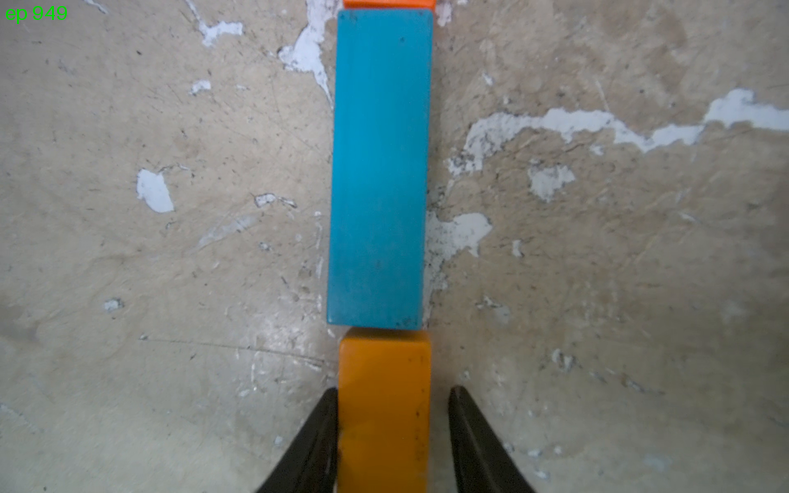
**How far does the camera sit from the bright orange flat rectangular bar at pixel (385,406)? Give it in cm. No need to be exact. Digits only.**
8

